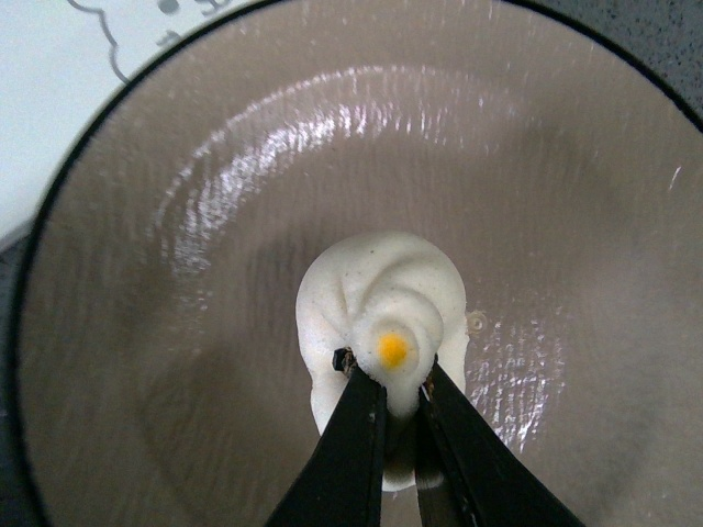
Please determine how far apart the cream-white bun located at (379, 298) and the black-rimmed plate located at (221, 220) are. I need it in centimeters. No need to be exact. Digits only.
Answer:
7
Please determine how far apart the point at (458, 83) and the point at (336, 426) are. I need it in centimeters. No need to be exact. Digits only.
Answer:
12
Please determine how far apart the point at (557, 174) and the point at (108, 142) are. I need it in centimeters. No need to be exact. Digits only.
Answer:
14
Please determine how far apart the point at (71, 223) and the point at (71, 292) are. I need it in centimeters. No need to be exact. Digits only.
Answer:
2
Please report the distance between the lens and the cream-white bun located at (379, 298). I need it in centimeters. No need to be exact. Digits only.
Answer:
9
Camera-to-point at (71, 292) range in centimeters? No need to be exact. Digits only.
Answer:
12
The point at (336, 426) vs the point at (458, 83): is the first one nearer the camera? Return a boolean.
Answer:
true
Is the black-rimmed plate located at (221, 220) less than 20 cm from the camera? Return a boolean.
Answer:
true
